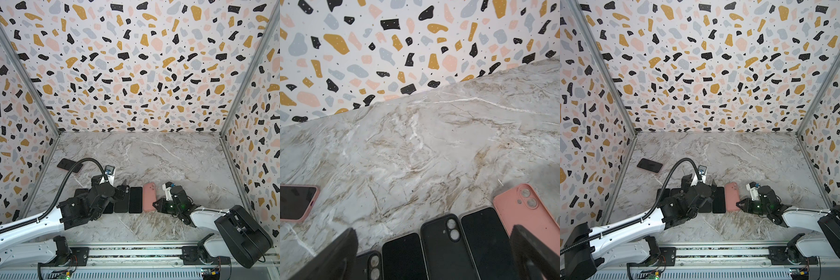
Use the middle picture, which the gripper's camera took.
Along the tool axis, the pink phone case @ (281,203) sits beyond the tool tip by 20.8 cm.
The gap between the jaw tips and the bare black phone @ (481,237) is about 22.2 cm.
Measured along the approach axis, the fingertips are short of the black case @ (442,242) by 11.7 cm.
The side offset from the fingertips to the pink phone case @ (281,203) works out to 34.0 cm left.
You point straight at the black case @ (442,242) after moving 2.0 cm right and 17.7 cm down.
